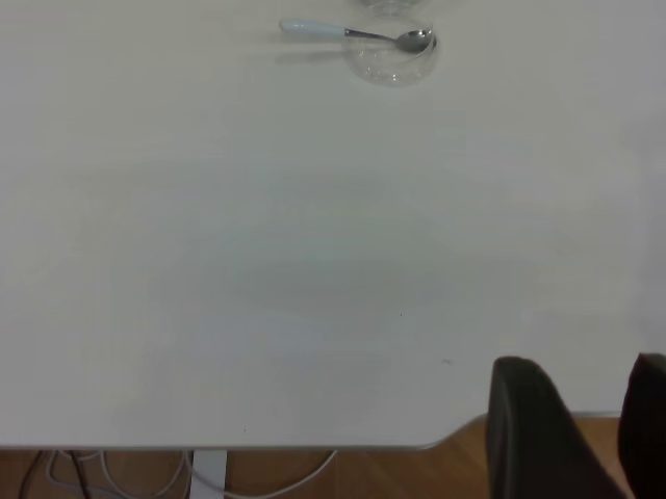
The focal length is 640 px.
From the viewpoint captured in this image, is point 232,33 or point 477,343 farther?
point 232,33

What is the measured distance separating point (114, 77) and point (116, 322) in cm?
23.7

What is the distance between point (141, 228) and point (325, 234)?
151mm

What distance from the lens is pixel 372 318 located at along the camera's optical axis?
49.9 centimetres

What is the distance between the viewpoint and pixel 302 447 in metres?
0.463

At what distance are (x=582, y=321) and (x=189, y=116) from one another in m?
0.375

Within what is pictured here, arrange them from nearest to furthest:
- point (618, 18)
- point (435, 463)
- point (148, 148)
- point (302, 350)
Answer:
1. point (302, 350)
2. point (148, 148)
3. point (618, 18)
4. point (435, 463)

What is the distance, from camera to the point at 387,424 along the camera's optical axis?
0.466 m

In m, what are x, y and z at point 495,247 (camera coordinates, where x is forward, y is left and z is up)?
(0.527, -0.129, 0.008)

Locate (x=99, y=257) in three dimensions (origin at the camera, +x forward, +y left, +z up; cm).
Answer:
(51.3, 19.2, 0.0)

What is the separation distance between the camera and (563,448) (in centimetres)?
8.9

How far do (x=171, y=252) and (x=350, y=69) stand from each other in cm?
24.1

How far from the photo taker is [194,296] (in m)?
0.502

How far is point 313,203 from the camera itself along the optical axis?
540 millimetres

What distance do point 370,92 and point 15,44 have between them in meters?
0.335

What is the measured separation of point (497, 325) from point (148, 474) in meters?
1.122

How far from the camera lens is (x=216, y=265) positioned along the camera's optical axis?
0.513m

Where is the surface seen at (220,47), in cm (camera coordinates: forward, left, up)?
(60.6, 11.3, 19.9)

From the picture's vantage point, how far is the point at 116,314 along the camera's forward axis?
0.494m

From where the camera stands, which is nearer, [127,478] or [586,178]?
[586,178]

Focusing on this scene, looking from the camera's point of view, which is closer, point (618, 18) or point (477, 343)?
point (477, 343)

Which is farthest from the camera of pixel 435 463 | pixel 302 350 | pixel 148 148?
pixel 435 463

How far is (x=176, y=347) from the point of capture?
48.5 cm
